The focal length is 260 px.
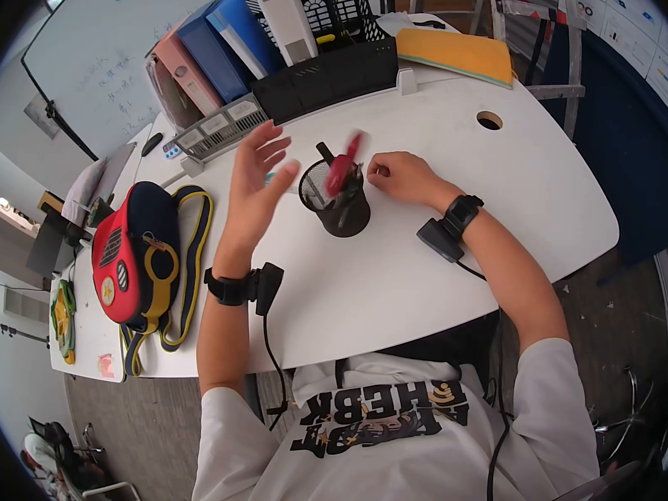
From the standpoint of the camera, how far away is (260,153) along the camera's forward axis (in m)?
0.295

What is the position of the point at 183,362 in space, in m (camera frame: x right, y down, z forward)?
(-0.305, 0.224, 0.417)

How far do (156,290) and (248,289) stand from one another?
0.859 ft

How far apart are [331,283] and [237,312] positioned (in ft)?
0.484

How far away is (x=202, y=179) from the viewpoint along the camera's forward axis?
0.543 meters

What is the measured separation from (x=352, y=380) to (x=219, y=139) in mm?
579

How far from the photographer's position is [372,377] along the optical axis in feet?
1.180

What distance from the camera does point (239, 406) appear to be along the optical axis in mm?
273

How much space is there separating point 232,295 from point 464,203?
31.6 cm

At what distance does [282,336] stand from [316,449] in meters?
0.184

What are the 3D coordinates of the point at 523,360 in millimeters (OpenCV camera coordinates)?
(221, 132, 221)

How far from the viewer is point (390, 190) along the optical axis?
14.51 inches

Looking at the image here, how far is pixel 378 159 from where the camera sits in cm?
37.3

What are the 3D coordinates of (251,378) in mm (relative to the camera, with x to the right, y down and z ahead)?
(-152, 230, 406)

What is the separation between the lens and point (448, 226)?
1.080 ft

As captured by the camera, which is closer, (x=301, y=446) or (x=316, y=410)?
(x=301, y=446)

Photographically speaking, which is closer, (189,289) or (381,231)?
(381,231)

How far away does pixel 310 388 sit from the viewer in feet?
1.395

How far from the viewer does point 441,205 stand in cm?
32.1

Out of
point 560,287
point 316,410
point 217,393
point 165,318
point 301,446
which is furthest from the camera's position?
point 560,287

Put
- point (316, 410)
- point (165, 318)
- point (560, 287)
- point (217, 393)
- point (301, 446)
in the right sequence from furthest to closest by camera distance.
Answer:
point (560, 287) > point (165, 318) > point (316, 410) > point (217, 393) > point (301, 446)

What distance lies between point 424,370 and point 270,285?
0.260 meters
